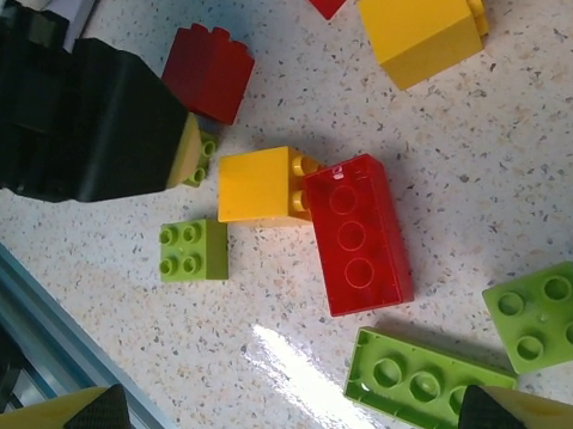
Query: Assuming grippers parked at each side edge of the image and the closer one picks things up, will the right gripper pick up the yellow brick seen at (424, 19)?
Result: Yes.
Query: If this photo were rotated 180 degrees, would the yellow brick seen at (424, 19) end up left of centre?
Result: Yes.
